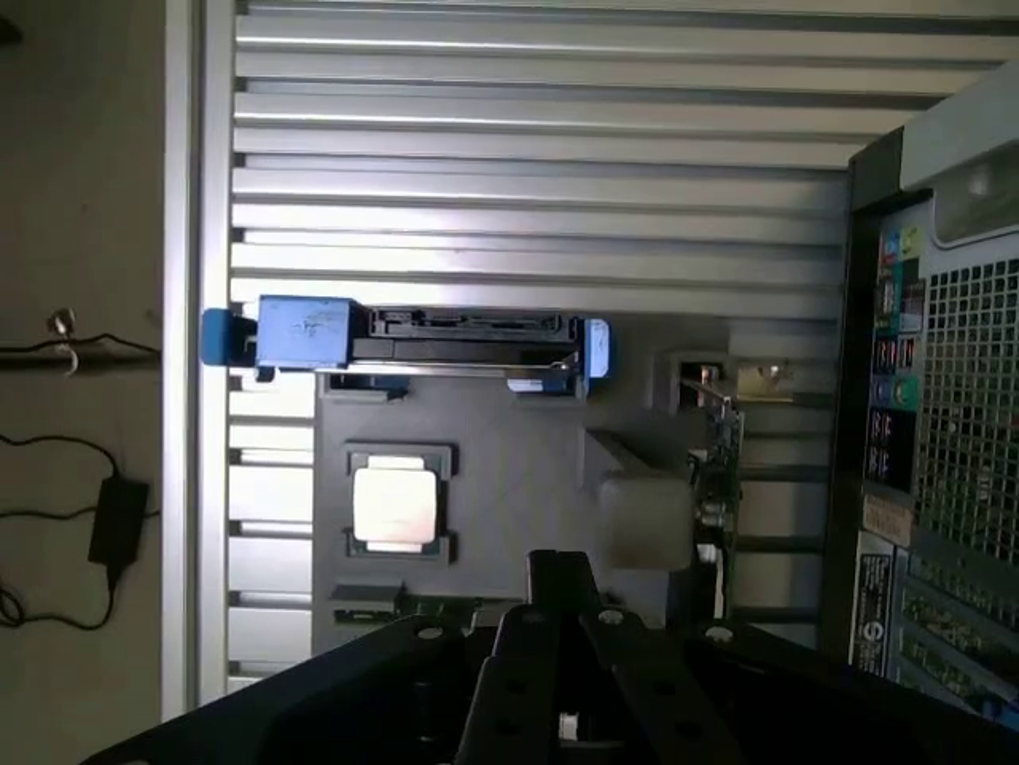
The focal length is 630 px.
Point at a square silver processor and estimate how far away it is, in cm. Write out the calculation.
Pixel: (394, 490)
Endpoints: (395, 456), (395, 552)
Size in the image = 552 − 456 = 96 px
Actual size ≈ 5.0 cm
Distance = focal length × actual size / size in the image = 630 × 5.0 / 96 = 32.8 cm
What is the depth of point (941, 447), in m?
0.26
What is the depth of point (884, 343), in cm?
30.4
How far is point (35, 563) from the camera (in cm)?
122.3
